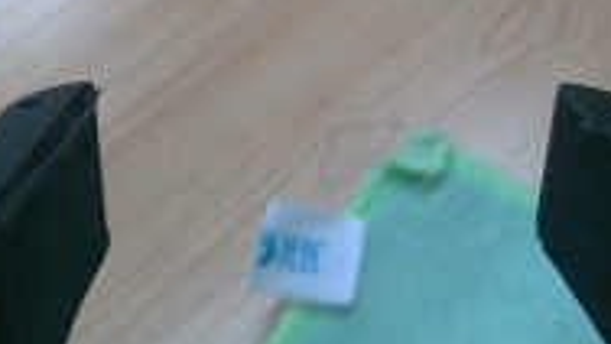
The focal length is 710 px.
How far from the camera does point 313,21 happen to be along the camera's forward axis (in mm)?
232

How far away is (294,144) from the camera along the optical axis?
207mm

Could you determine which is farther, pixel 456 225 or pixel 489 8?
pixel 489 8

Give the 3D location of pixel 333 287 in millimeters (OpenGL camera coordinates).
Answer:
(7, -29, -183)

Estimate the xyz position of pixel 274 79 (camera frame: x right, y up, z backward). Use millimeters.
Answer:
(-10, 29, -219)

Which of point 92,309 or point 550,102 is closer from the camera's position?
point 92,309

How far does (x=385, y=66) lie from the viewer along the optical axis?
0.222m

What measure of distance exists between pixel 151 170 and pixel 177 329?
4.8cm

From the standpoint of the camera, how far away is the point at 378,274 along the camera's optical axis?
0.186 metres

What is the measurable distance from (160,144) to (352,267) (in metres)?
0.067

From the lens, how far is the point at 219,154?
204 millimetres

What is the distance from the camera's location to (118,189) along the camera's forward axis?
0.198m

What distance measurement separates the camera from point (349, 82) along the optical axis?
0.219 metres

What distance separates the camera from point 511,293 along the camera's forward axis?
184 mm

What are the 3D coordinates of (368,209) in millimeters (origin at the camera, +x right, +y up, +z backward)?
(17, -10, -196)

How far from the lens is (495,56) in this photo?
0.737 feet

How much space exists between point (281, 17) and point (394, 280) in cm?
9.7

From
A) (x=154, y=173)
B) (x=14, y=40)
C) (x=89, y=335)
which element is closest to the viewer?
(x=89, y=335)

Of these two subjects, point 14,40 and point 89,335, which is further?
point 14,40

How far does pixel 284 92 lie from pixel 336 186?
0.120ft

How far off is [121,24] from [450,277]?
0.435 ft

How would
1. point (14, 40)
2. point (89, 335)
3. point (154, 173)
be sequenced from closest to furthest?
point (89, 335)
point (154, 173)
point (14, 40)

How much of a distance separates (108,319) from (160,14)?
106mm
